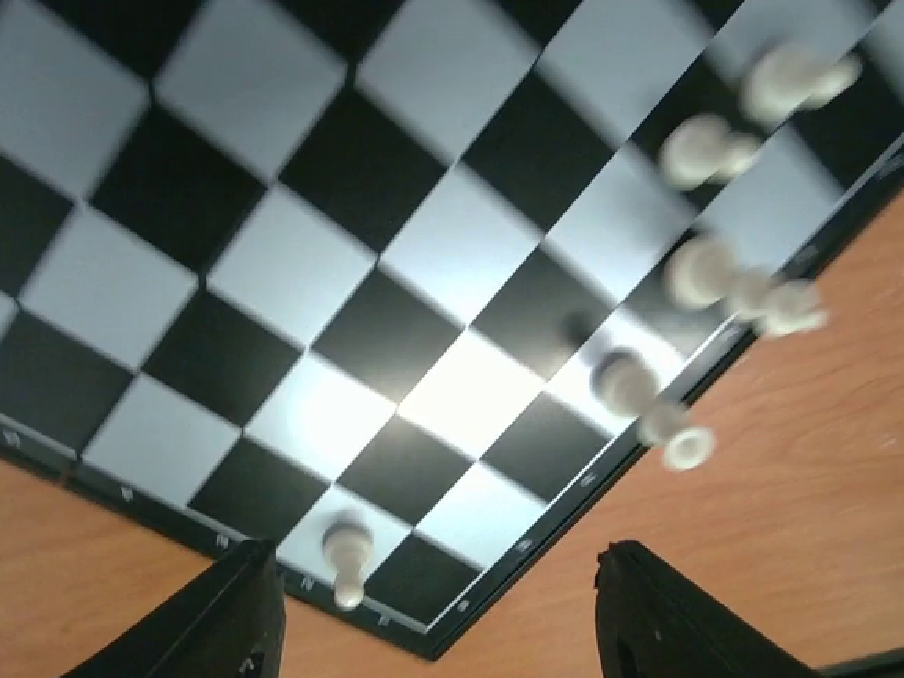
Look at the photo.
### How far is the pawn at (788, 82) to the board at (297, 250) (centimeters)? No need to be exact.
13 cm.

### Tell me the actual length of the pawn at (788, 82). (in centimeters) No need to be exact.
3 cm.

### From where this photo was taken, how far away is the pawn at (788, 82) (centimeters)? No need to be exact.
15 cm.

